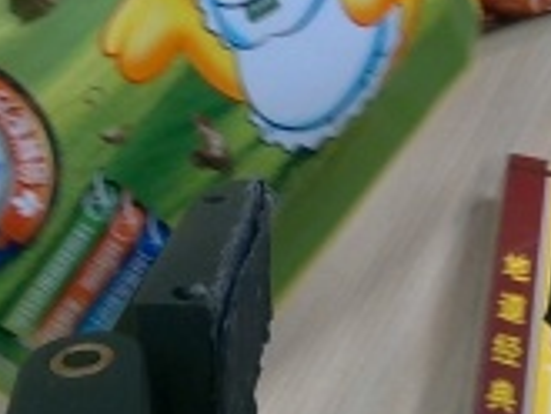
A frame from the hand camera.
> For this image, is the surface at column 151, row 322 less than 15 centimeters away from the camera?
yes
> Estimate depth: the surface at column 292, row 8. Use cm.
It's about 14.3 centimeters away.
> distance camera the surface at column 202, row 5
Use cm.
About 13.6 centimeters.
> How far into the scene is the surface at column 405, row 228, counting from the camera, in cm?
It's roughly 20.6 centimeters from the lens.
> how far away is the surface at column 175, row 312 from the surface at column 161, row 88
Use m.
~0.072 meters
